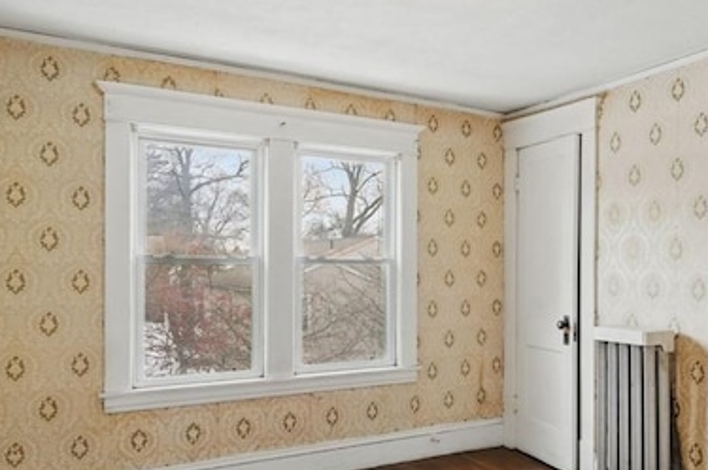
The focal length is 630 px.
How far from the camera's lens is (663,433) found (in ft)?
10.6

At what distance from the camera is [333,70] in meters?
4.00

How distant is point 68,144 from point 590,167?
317cm

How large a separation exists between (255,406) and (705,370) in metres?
2.69

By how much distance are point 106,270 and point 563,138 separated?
3.07 metres

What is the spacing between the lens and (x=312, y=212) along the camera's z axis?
14.1ft

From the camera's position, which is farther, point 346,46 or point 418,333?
point 418,333

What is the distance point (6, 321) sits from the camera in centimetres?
344

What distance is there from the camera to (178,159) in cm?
394

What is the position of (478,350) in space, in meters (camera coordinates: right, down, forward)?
(0.98, 0.90, 4.76)

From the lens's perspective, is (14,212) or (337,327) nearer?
(14,212)

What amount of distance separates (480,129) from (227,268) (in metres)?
2.22

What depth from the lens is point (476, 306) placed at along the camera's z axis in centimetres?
476

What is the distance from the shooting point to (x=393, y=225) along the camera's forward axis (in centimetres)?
453

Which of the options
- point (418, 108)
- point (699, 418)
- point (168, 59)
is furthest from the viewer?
point (418, 108)

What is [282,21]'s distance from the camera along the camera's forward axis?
322 cm

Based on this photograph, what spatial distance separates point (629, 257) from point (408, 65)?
182 centimetres

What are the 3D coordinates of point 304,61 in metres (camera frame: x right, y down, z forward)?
(-0.28, -1.02, 3.84)

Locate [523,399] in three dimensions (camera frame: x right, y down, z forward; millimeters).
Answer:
(1309, 1263, 4631)

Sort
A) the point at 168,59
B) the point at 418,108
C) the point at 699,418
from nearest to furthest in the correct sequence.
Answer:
the point at 699,418 < the point at 168,59 < the point at 418,108

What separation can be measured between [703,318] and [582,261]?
0.96 metres

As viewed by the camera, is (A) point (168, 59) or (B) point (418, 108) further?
(B) point (418, 108)

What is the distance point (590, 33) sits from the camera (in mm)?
3187
